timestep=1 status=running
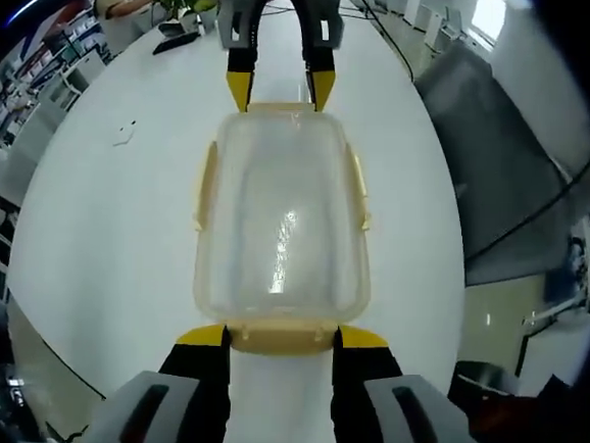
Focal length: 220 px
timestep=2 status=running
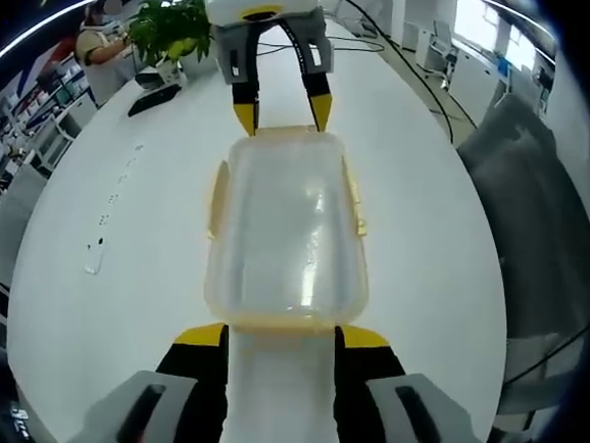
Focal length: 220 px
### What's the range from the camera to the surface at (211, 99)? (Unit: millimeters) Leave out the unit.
398

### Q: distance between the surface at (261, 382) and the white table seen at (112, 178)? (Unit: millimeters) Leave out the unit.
429

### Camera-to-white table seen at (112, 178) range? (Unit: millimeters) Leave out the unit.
303

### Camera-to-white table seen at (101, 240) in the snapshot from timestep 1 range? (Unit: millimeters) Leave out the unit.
236

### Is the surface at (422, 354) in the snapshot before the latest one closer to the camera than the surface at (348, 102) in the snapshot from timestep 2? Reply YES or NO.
YES.

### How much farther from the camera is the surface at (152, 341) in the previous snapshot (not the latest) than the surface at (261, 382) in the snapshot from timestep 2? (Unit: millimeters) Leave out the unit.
41

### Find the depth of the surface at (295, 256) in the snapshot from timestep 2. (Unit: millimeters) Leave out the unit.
183

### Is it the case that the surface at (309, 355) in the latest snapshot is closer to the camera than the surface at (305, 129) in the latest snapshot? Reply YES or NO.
YES.

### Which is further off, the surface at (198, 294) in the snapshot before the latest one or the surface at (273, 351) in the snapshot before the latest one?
surface at (198, 294) in the snapshot before the latest one

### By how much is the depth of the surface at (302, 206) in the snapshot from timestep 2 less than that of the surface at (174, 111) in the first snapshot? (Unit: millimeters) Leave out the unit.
120

